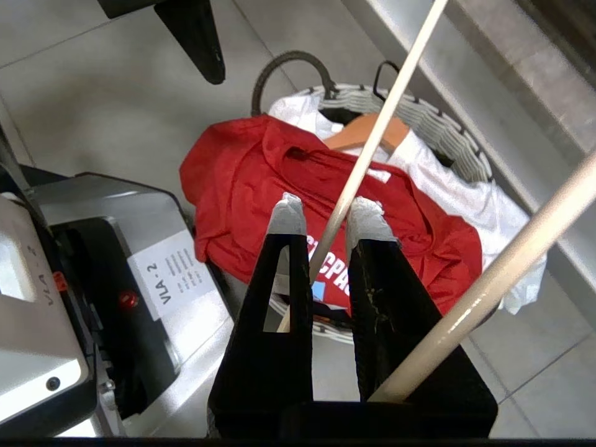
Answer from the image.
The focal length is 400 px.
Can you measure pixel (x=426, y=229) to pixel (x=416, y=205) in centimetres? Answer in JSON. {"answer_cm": 4}
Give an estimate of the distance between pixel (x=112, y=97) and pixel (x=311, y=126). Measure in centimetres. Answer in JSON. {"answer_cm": 57}
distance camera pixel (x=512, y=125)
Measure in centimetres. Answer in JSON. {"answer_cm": 77}
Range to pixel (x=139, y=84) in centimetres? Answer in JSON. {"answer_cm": 92}
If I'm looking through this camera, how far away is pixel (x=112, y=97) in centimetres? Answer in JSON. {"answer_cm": 91}
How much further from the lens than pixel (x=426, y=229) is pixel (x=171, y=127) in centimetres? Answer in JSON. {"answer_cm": 44}
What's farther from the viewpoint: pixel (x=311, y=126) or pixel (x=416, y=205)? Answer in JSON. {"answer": "pixel (x=311, y=126)"}
